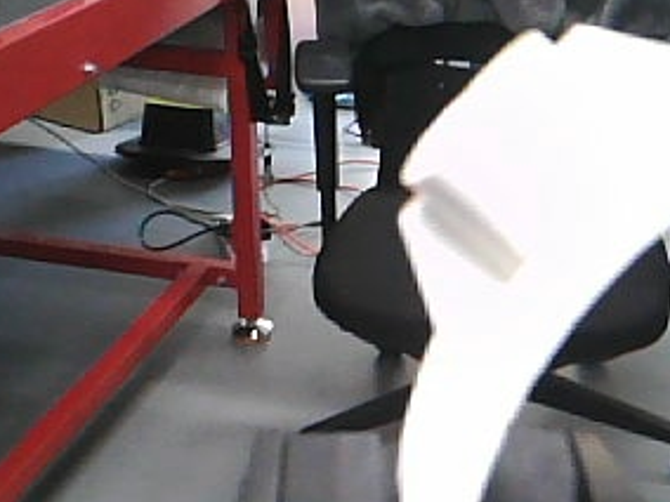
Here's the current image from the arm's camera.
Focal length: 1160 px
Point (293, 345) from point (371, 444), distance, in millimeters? 2077 mm
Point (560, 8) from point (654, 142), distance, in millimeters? 1745 mm
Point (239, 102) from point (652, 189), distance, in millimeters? 1965 mm
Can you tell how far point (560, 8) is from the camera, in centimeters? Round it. 176 cm
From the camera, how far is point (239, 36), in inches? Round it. 77 in
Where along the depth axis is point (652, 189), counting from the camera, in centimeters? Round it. 8 cm
